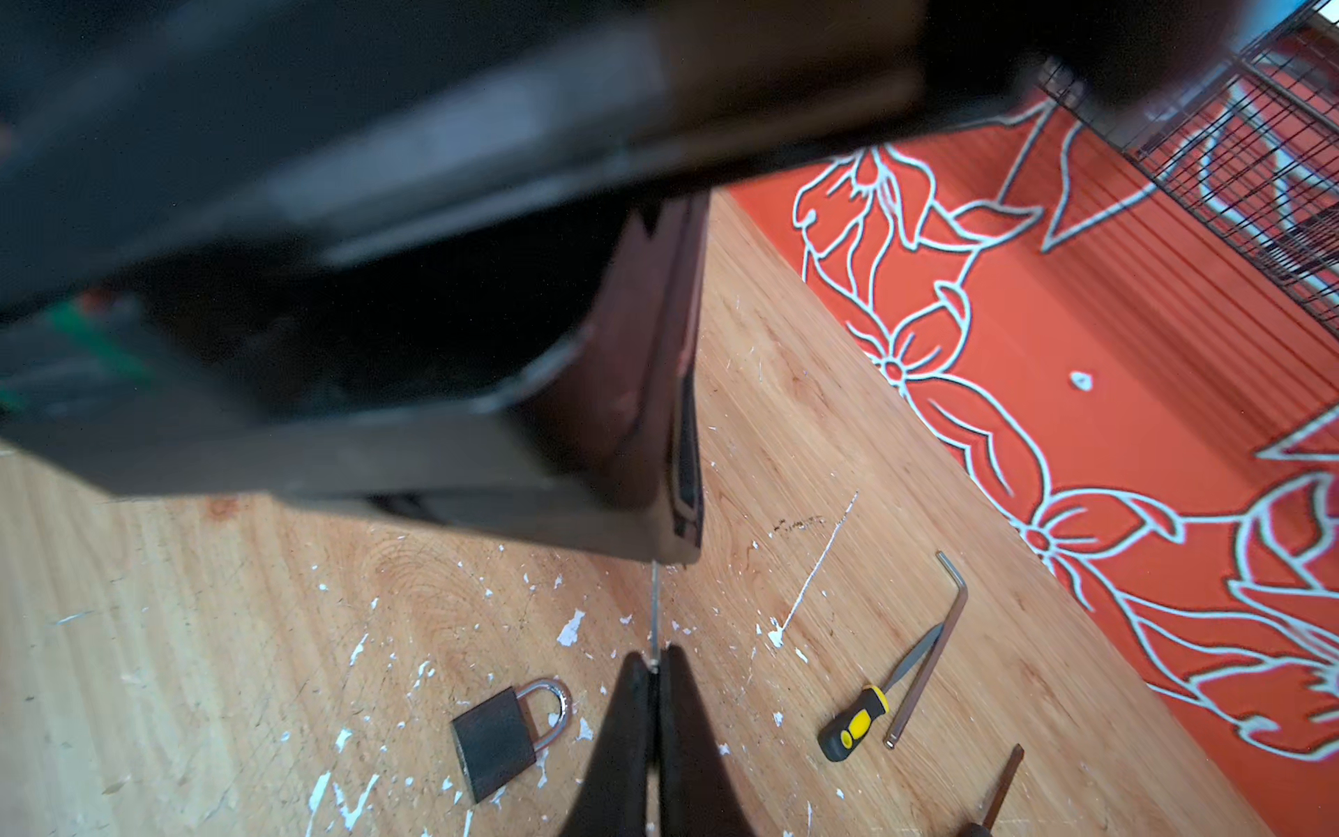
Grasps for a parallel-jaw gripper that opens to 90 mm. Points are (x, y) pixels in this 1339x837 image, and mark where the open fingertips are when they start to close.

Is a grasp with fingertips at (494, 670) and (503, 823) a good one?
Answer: Yes

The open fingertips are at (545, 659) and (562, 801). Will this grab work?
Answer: No

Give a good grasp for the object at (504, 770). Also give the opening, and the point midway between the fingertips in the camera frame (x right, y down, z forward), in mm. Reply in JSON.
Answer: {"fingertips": [[495, 666], [537, 794]], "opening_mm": 54, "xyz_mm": [-65, 142, 221]}

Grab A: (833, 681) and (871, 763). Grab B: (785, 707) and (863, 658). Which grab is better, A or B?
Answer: A

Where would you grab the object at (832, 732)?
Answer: [[832, 690], [866, 755]]

